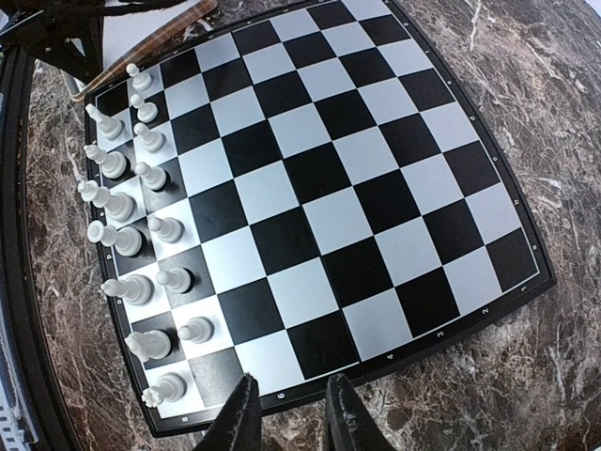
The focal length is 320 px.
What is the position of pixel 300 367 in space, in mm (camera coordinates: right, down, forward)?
(5, 79, 167)

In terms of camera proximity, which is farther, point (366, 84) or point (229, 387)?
point (366, 84)

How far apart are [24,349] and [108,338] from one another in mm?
106

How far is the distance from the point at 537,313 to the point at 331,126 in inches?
7.52

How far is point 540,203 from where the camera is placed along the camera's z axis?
7.36 inches

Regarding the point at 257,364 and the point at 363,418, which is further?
the point at 257,364

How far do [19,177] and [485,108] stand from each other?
1.399ft

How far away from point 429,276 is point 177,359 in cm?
15.6

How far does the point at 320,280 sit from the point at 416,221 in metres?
0.065

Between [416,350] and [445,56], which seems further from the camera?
[445,56]

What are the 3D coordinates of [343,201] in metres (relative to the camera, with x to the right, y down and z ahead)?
(0.030, -0.014, 0.185)

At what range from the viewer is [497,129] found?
0.202 meters

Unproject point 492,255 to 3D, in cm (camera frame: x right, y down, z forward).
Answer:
(12.1, 1.7, 16.8)

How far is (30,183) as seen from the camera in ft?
0.774

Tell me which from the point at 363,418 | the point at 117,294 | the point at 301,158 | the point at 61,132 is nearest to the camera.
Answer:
the point at 363,418

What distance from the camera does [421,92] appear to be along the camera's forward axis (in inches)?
7.68

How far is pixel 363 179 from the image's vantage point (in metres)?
0.186

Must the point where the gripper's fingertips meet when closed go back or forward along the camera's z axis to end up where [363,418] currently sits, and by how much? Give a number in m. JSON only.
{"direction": "back", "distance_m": 0.026}

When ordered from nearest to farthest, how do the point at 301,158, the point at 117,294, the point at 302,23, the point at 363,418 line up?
the point at 363,418, the point at 117,294, the point at 301,158, the point at 302,23

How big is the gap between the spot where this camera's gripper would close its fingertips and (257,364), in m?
0.083

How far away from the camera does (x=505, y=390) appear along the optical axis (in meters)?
0.163

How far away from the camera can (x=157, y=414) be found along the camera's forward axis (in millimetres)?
168

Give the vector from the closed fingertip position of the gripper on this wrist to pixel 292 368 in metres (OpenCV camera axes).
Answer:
(0.000, 0.027, 0.074)

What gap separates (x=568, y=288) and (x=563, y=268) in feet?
0.052

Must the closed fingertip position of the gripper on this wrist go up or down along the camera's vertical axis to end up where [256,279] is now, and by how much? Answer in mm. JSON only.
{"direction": "up", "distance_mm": 22}

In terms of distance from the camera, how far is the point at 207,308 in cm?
17.9

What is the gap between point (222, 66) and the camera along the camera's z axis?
216mm
